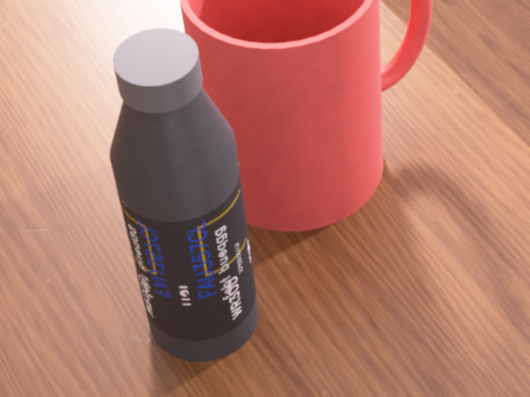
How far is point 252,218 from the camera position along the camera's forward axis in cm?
61.7

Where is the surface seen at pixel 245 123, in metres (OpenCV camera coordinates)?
(-0.008, -0.031, 0.571)

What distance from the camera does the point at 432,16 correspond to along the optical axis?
173.8cm

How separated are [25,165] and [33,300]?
0.084 meters

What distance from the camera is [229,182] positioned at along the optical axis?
509mm

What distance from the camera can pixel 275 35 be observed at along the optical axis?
634 millimetres

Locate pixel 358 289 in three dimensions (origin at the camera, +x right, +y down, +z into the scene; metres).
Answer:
(0.041, 0.039, 0.592)

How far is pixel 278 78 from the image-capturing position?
0.547 metres

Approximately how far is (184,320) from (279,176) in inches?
3.14

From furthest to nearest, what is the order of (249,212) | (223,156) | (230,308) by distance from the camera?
(249,212) → (230,308) → (223,156)

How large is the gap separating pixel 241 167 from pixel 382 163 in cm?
7.5

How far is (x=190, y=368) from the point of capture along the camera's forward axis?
0.571 metres

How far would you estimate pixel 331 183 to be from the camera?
0.598m

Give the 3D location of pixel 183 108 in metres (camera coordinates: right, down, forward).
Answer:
(-0.029, -0.032, 0.481)

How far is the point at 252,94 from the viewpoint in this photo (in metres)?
0.556

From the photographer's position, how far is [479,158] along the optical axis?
0.638 meters

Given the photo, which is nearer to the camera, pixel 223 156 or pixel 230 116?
pixel 223 156

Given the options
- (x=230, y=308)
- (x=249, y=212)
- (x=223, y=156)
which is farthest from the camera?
(x=249, y=212)

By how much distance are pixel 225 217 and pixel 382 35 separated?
0.217 metres

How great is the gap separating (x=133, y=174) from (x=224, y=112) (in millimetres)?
88

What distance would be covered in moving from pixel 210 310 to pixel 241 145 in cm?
7.7
